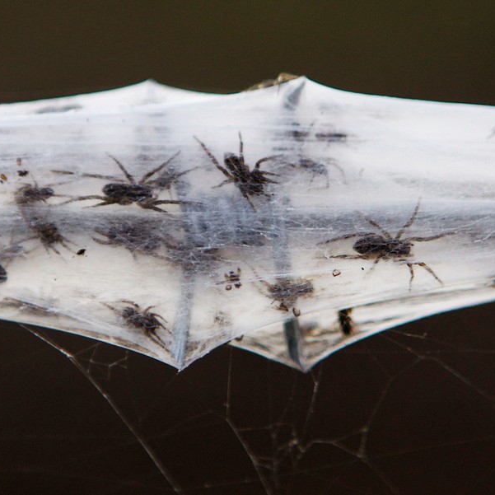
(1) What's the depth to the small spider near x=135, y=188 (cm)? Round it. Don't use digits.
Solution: Eight centimetres.
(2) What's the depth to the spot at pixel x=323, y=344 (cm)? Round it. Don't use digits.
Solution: Ten centimetres.
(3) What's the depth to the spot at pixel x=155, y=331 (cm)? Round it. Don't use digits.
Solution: Nine centimetres.
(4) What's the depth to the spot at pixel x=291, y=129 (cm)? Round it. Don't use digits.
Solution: Eight centimetres.
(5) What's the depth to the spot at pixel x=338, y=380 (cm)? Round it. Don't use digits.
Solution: Eleven centimetres.
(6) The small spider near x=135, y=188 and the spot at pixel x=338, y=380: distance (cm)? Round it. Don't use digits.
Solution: Five centimetres.
